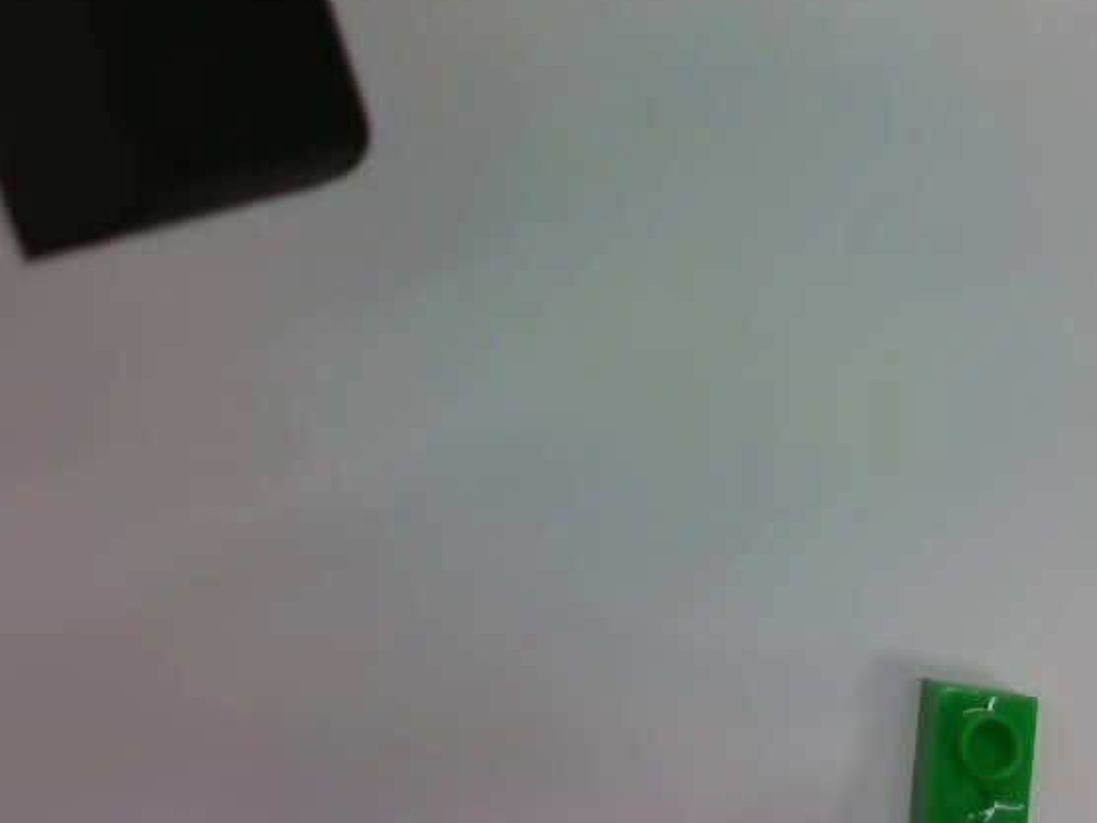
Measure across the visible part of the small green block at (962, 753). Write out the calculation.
Actual span ≈ 1.6 cm
Edge pixels: (918, 750), (1032, 760)
Span in pixels = √((1032 - 918)² + (760 - 750)²) = 114 px
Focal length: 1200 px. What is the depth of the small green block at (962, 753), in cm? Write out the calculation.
Depth = focal length × actual span / span in pixels = 1200 × 1.6 / 114 = 16.8 cm
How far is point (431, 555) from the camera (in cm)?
19.2
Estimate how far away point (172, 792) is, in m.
0.186
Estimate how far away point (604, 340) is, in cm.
19.9
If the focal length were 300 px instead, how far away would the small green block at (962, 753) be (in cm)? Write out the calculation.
Depth = focal length × actual span / span in pixels = 300 × 1.6 / 114 = 4.2 cm
